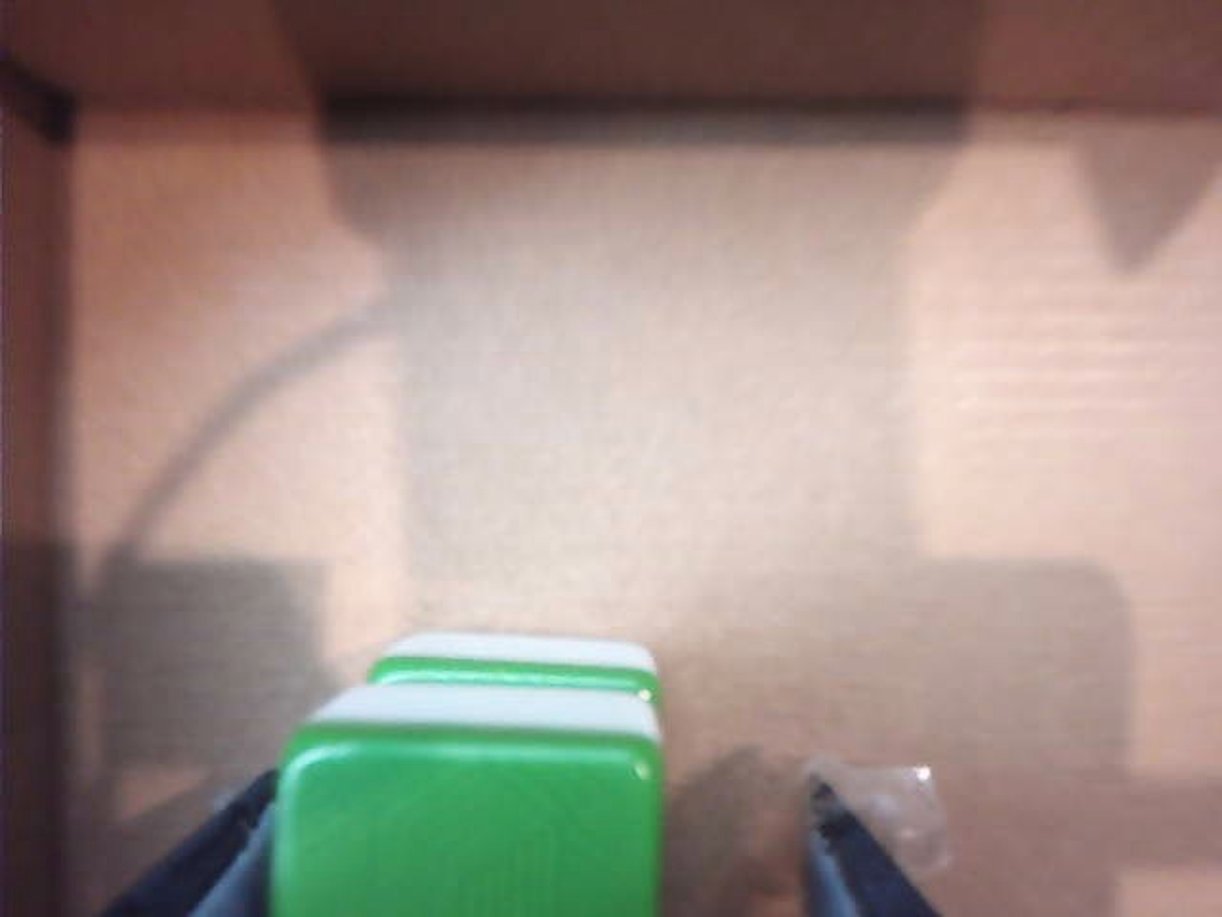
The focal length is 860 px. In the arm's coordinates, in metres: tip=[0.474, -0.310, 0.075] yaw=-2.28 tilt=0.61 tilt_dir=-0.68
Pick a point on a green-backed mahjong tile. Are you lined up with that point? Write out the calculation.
Green-backed mahjong tile: pixel (468, 812)
Spot straight below the gripper: (542, 808)
Gap right in the image: about -0.004 m
Gap up in the image: about 0.007 m
Image right, in the arm's axes = (cos(yaw), sin(yaw)) = (cos(-2.28), sin(-2.28)) = (-0.651, -0.759)
Image up, in the arm's axes = (-sin(yaw), cos(yaw)) = (0.759, -0.651)
Move = gap right * image right + gap up * image up = -0.004 * (-0.651, -0.759) + 0.007 * (0.759, -0.651) = (0.008, -0.002) m
Target = tip + move = (0.474, -0.310) + (0.008, -0.002) = (0.482, -0.312) m
Distance to move = sqrt(0.008^2 + (-0.002)^2) = 0.008 m
Lined up (within 0.02 m)? 0.008 < 0.02, so yes
